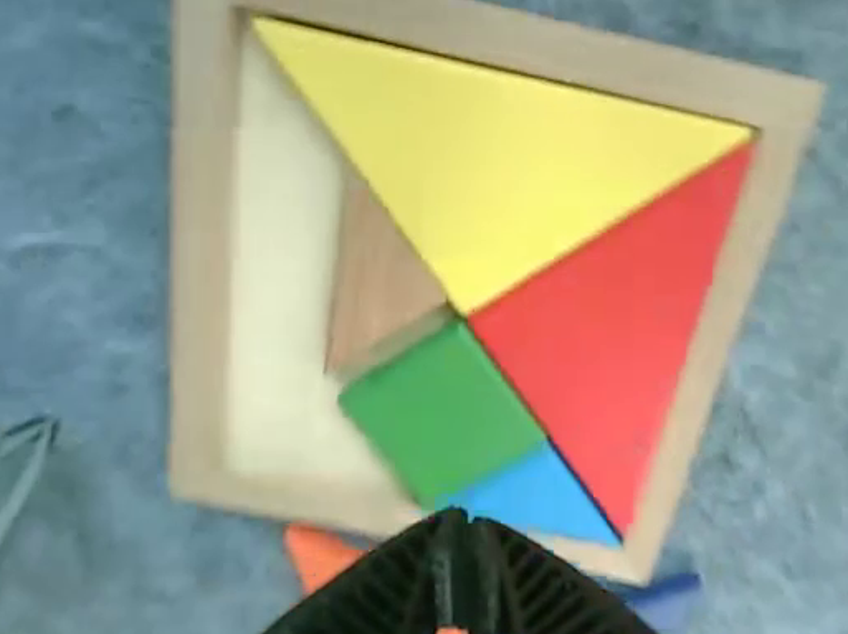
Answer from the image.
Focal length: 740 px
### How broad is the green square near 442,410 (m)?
My estimate is 0.035 metres.

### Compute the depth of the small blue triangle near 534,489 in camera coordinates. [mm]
It's 177 millimetres away.

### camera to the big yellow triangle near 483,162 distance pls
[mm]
I'd say 146 millimetres.

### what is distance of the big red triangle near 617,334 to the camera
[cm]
Roughly 16.1 centimetres from the viewpoint.

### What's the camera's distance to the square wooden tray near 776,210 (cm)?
About 14.9 centimetres.

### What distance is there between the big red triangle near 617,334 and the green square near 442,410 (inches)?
The distance is about 1.7 inches.

